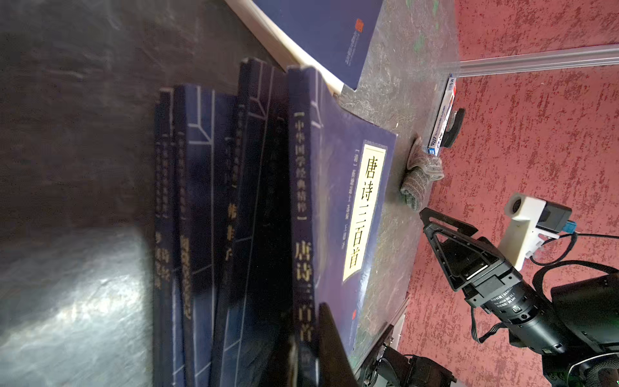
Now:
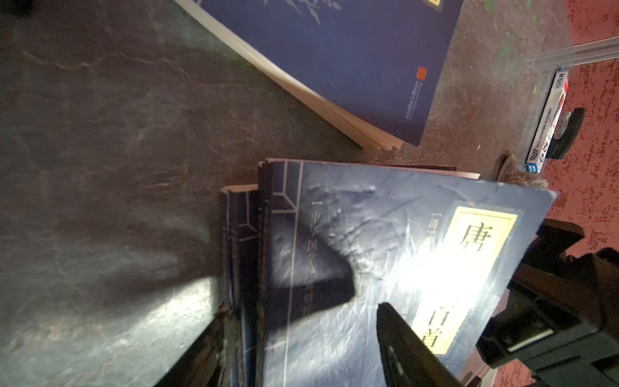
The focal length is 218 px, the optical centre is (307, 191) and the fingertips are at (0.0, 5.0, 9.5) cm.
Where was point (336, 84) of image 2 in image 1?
[284, 12]
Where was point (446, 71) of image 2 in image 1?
[375, 46]
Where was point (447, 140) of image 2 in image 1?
[375, 111]
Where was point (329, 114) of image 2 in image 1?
[275, 48]
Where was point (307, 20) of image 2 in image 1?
out of view
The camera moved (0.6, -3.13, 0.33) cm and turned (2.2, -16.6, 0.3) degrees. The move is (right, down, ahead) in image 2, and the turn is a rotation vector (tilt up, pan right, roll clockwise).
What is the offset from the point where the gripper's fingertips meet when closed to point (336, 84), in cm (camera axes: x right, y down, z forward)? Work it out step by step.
Same point in image 1: (284, 12)
Lens distortion: small
With the camera's turn undone = (284, 12) rotated by (-2.2, 16.6, -0.3) degrees = (347, 24)
Shift in y = 24 - 84 = -60 px
Pixels from centre = 24 - 191 = -167 px
Depth = (focal length · move down - pixels from centre · move ahead) / shift = (218 · (-3.13) - (-167) · 0.33) / (-60) = (-682.34 - (-55.11)) / (-60) = -627.23 / (-60) = 10.5 cm
Right of the camera ≈ 1.4 cm
Down from the camera ≈ -4.8 cm
Offset = (right, down, depth) - fingertips = (1.4, -4.8, 10.5) - (0.0, 5.0, 9.5) = (1.4, -9.8, 1.0) cm
Would the fingertips close on that exact spot? no
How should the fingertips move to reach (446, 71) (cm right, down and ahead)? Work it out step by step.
Same point in image 1: (375, 46)
Lens distortion: small, but non-square pixels can throw off triangulation
Estimated depth ≈ 20.4 cm
Right of the camera ≈ 13.1 cm
Down from the camera ≈ -10.6 cm
Offset = (right, down, depth) - fingertips = (13.1, -10.6, 20.4) - (0.0, 5.0, 9.5) = (13.1, -15.6, 10.9) cm
Would the fingertips close on that exact spot? no
